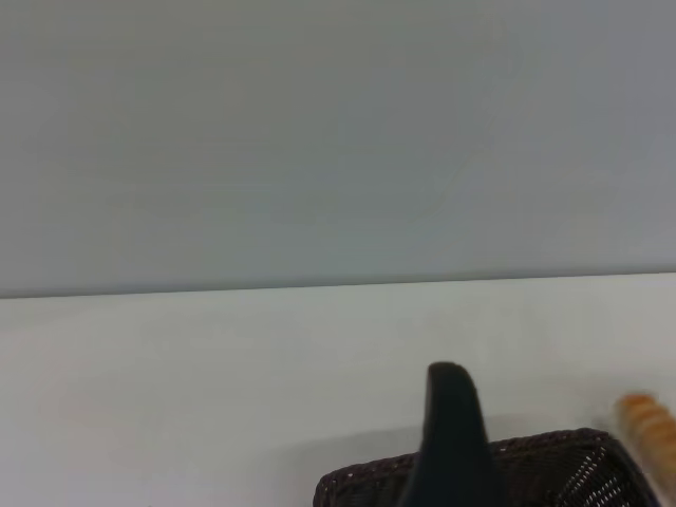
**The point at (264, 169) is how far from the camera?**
64.7 centimetres.

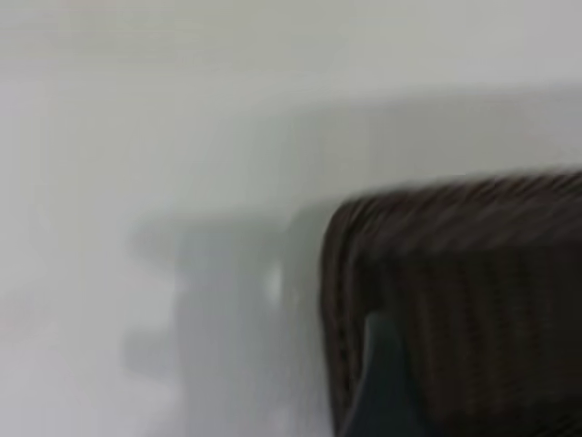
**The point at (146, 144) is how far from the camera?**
36.5 centimetres.

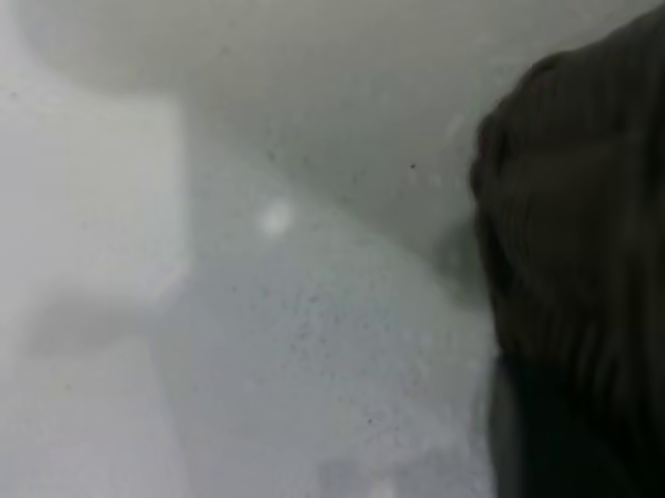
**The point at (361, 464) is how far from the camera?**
16.9 centimetres.

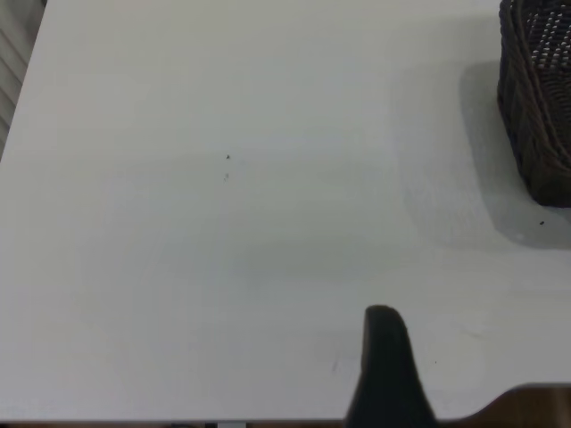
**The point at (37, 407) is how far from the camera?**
41.8 centimetres.

